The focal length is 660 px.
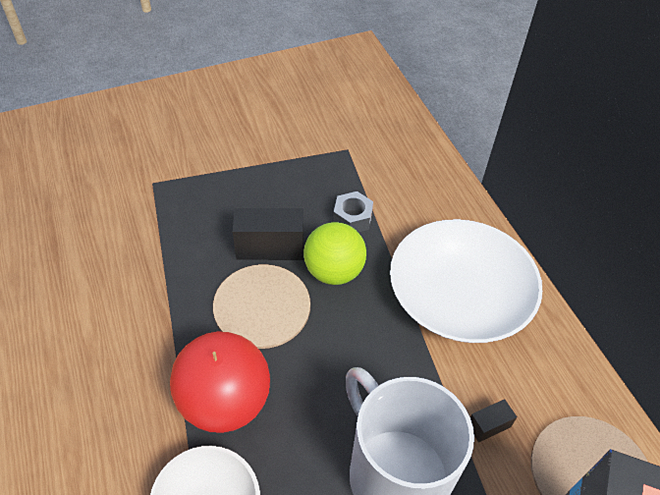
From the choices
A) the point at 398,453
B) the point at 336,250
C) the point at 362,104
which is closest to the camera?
the point at 398,453

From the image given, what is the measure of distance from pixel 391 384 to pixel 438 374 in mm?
128

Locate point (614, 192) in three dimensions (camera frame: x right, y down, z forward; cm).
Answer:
(41.0, -7.9, 98.1)

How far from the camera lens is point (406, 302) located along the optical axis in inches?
24.76

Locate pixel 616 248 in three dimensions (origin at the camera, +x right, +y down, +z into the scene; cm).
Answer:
(42.5, 0.2, 101.1)

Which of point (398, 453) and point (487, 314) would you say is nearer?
point (398, 453)

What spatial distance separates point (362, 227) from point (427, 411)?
0.235 meters

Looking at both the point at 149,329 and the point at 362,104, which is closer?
the point at 149,329

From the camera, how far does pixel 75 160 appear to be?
0.761m

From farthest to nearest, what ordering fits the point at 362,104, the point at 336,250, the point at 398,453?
the point at 362,104, the point at 336,250, the point at 398,453

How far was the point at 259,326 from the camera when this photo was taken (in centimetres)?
62.6

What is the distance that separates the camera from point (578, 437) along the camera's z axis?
0.574 metres

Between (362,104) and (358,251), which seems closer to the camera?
(358,251)

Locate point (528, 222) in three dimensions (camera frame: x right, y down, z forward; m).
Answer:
(0.358, -0.045, 1.216)

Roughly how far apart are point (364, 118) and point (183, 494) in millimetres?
488

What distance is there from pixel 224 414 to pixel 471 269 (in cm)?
29.5

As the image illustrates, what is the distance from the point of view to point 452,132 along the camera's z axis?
171.4 centimetres

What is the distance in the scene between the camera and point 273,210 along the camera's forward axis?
0.659 meters

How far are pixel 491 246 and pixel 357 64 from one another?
0.342 m

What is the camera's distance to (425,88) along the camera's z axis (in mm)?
1816

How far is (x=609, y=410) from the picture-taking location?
0.594 m

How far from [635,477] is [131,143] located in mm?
622

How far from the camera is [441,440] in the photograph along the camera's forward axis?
0.537 metres
